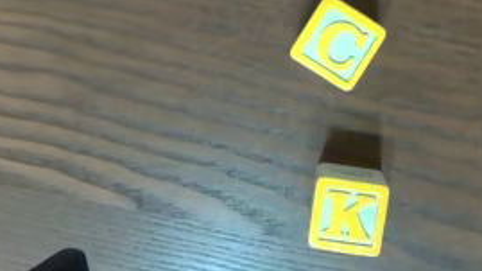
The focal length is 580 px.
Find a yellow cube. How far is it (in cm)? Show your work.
Position in the image: (343, 34)
Edges: (306, 23), (369, 62)
Apparent size = sqrt((369 - 306)**2 + (62 - 23)**2) = 74 px
Physical size ~ 3.0 cm
Distance from the camera = focal length * physical size / apparent size = 580 * 3.0 / 74 = 23.5 cm
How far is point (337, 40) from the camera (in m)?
0.236
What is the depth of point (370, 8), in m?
0.265
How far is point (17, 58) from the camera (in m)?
0.270
